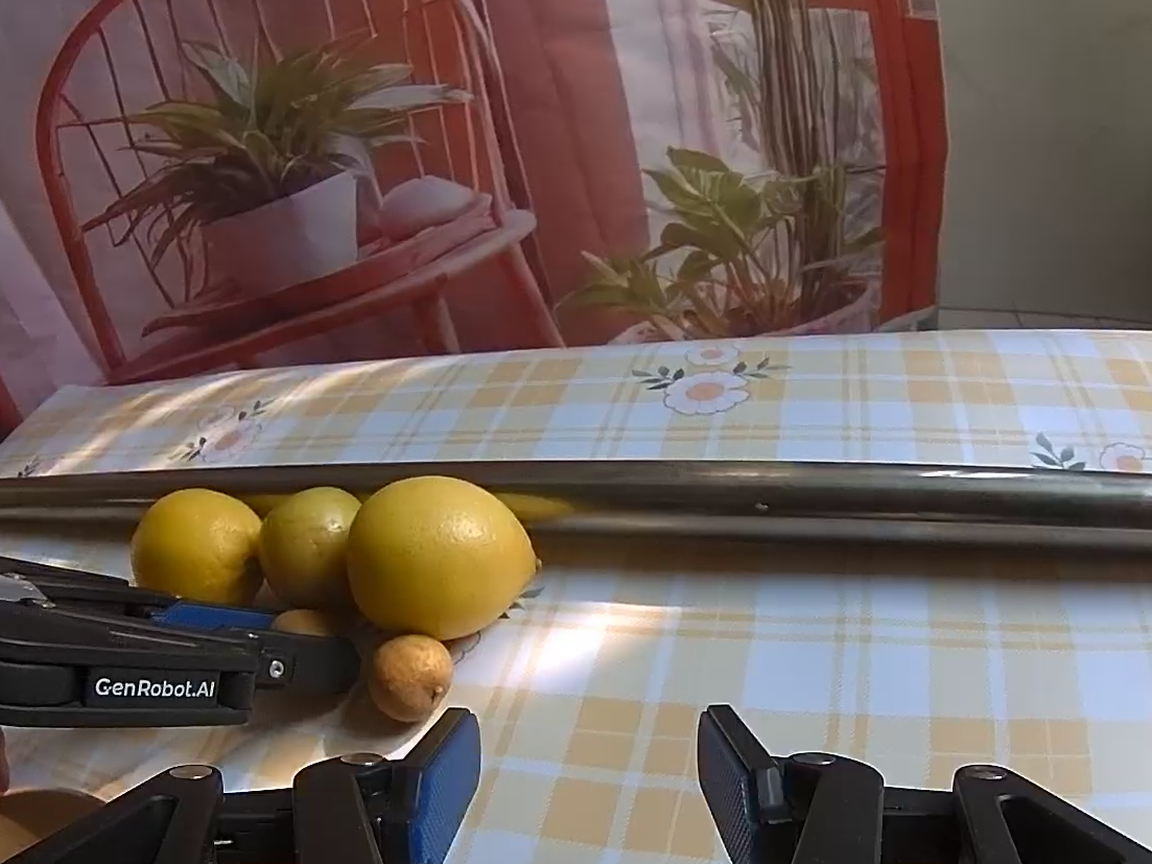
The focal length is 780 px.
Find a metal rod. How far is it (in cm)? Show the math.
Location: (755, 500)
Endpoints: (666, 537), (668, 461)
Size in pixels = sqrt((668 - 666)^2 + (537 - 461)^2) = 76 px
Real size: about 2.6 cm
Depth = focal length * real size / size in pixels = 780 * 2.6 / 76 = 26.7 cm
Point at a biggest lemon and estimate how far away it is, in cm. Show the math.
Location: (436, 552)
Endpoints: (348, 540), (533, 575)
Size in pixels = sqrt((533 - 348)^2 + (575 - 540)^2) = 188 px
Real size: about 6.2 cm
Depth = focal length * real size / size in pixels = 780 * 6.2 / 188 = 25.7 cm
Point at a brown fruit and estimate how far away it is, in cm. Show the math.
Location: (413, 666)
Endpoints: (410, 635), (410, 722)
Size in pixels = 722 - 635 = 87 px
Real size: about 2.7 cm
Depth = focal length * real size / size in pixels = 780 * 2.7 / 87 = 24.2 cm
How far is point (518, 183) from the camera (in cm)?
66.5
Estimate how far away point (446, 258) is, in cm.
67.7
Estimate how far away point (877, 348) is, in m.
0.353
